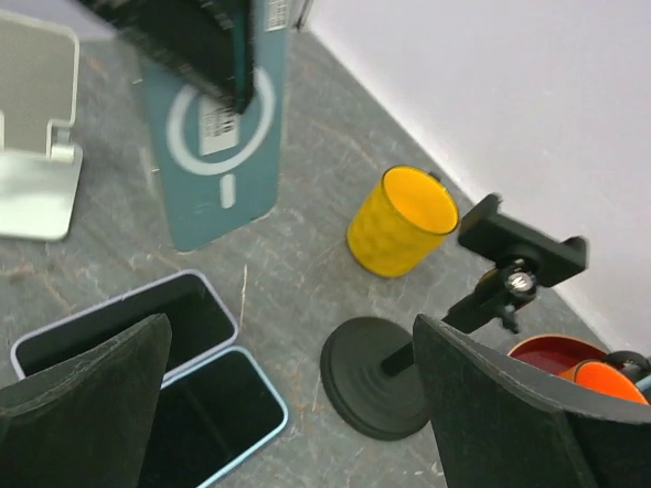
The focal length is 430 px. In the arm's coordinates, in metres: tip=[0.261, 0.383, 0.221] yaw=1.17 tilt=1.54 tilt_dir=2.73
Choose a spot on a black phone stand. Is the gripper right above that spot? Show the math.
Black phone stand: pixel (367, 364)
Where the gripper would land: (192, 461)
Offset right in the picture ≈ 0.137 m
Offset up in the picture ≈ 0.089 m
Picture right, in the arm's axes = (cos(yaw), sin(yaw)) = (cos(1.17), sin(1.17)) = (0.390, 0.921)
Picture up, in the arm's axes = (-sin(yaw), cos(yaw)) = (-0.921, 0.390)
Move = offset right × picture right + offset up × picture up = 0.137 × (0.390, 0.921) + 0.089 × (-0.921, 0.390) = (-0.029, 0.161) m
New position = tip + move = (0.261, 0.383) + (-0.029, 0.161) = (0.232, 0.544) m
Distance to move = √((-0.029)² + 0.161²) = 0.164 m
Lined up (within 0.02 m)? 0.164 ≥ 0.02, so no
